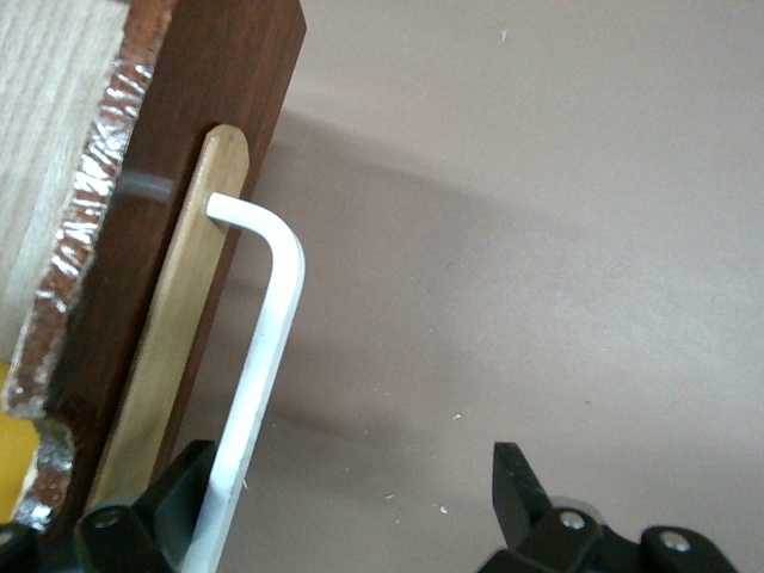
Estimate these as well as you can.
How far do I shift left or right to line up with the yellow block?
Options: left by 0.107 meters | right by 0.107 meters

left by 0.107 meters

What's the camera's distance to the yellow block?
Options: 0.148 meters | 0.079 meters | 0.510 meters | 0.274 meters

0.148 meters

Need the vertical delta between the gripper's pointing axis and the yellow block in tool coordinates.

up by 0.016 meters

